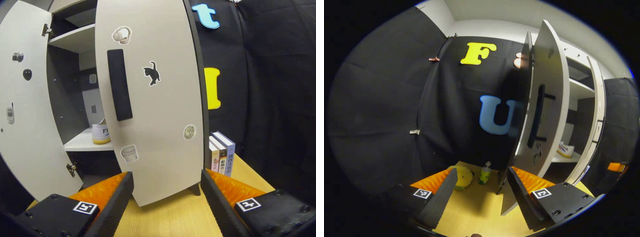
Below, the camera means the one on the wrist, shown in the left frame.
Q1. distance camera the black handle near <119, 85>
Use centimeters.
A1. 26.2

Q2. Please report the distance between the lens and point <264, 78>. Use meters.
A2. 0.725

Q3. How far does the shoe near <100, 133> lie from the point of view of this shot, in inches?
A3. 16.8

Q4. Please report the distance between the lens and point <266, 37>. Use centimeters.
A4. 56.6

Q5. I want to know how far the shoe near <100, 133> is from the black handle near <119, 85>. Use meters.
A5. 0.237

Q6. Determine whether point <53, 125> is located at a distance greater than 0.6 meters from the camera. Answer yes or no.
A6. no

